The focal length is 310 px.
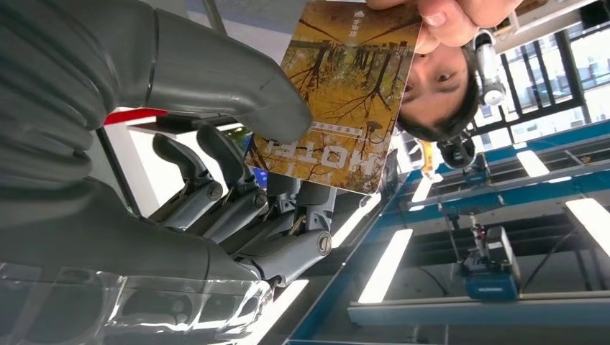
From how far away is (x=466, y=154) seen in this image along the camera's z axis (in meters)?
1.533
